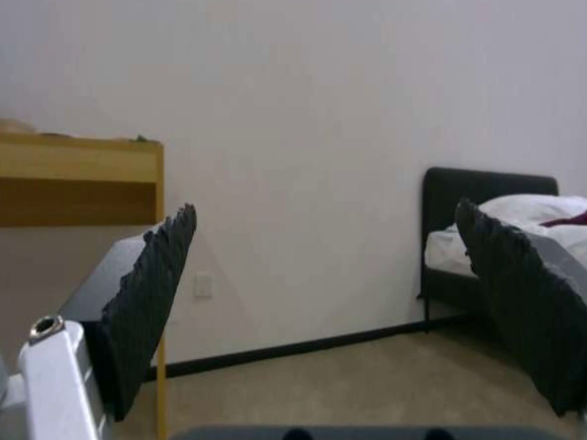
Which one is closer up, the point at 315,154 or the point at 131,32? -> the point at 131,32
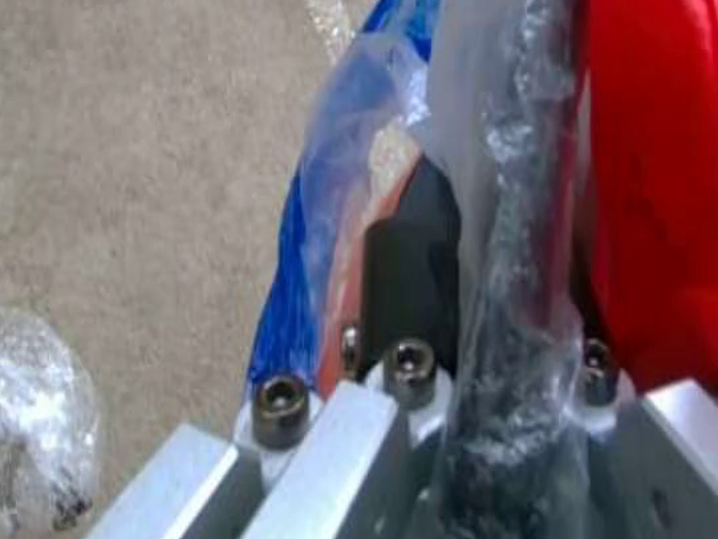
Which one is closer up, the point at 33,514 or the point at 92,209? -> the point at 33,514
